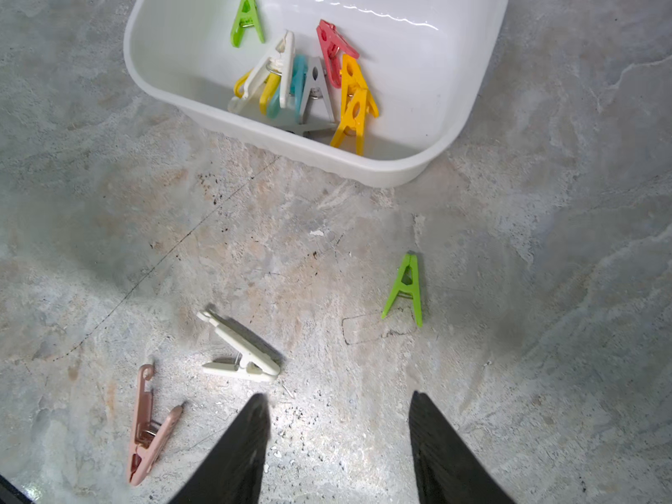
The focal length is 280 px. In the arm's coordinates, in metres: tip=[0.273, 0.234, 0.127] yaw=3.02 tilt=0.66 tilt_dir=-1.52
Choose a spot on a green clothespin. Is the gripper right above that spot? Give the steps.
Green clothespin: pixel (405, 286)
Spot straight below the gripper: (355, 351)
Error right in the image ≈ 0.038 m
Error up in the image ≈ 0.045 m
Image right, in the arm's axes = (cos(yaw), sin(yaw)) = (cos(3.02), sin(3.02)) = (-0.993, 0.121)
Image up, in the arm's axes = (-sin(yaw), cos(yaw)) = (-0.121, -0.993)
Move = error right × image right + error up × image up = 0.038 × (-0.993, 0.121) + 0.045 × (-0.121, -0.993) = (-0.043, -0.040) m
Goal = tip + move = (0.273, 0.234) + (-0.043, -0.040) = (0.230, 0.194) m
Distance to move = √((-0.043)² + (-0.040)²) = 0.059 m
Lined up (within 0.02 m)? 0.059 ≥ 0.02, so no
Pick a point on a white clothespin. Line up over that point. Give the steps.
White clothespin: pixel (257, 368)
Spot straight below the gripper: (355, 351)
Error right in the image ≈ -0.074 m
Error up in the image ≈ -0.013 m
Image right, in the arm's axes = (cos(yaw), sin(yaw)) = (cos(3.02), sin(3.02)) = (-0.993, 0.121)
Image up, in the arm's axes = (-sin(yaw), cos(yaw)) = (-0.121, -0.993)
Move = error right × image right + error up × image up = -0.074 × (-0.993, 0.121) + (-0.013) × (-0.121, -0.993) = (0.075, 0.004) m
Goal = tip + move = (0.273, 0.234) + (0.075, 0.004) = (0.348, 0.238) m
Distance to move = √(0.075² + 0.004²) = 0.075 m
Lined up to begin with (within 0.02 m)? 0.075 ≥ 0.02, so no
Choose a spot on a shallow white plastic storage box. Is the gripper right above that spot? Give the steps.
Shallow white plastic storage box: pixel (425, 43)
Spot straight below the gripper: (355, 351)
Error right in the image ≈ 0.062 m
Error up in the image ≈ 0.236 m
Image right, in the arm's axes = (cos(yaw), sin(yaw)) = (cos(3.02), sin(3.02)) = (-0.993, 0.121)
Image up, in the arm's axes = (-sin(yaw), cos(yaw)) = (-0.121, -0.993)
Move = error right × image right + error up × image up = 0.062 × (-0.993, 0.121) + 0.236 × (-0.121, -0.993) = (-0.090, -0.227) m
Goal = tip + move = (0.273, 0.234) + (-0.090, -0.227) = (0.183, 0.007) m
Distance to move = √((-0.090)² + (-0.227)²) = 0.244 m
Lined up (within 0.02 m)? 0.244 ≥ 0.02, so no
